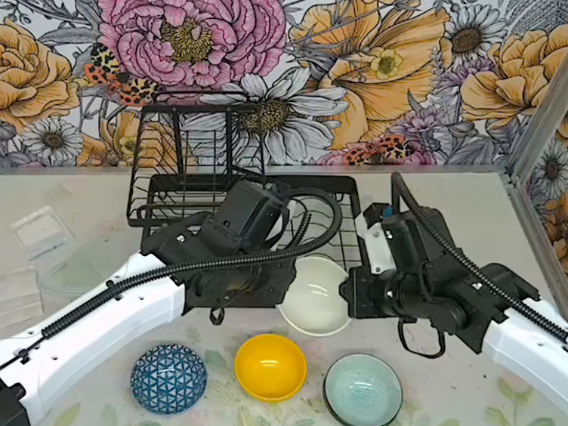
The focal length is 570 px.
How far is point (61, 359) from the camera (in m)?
0.473
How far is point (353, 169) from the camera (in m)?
1.293
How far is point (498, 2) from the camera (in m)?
0.996
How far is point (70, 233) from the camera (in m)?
1.125
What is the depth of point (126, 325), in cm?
52.1
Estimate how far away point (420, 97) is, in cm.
114.4
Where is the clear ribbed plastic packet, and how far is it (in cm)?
(19, 283), 105.9 cm
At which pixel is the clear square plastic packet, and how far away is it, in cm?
(44, 238), 112.2 cm
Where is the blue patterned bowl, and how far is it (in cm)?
(168, 379), 92.2 cm
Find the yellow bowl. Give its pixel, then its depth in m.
(271, 368), 0.924 m
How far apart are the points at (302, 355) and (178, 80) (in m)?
0.565
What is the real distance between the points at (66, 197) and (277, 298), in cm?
65.4
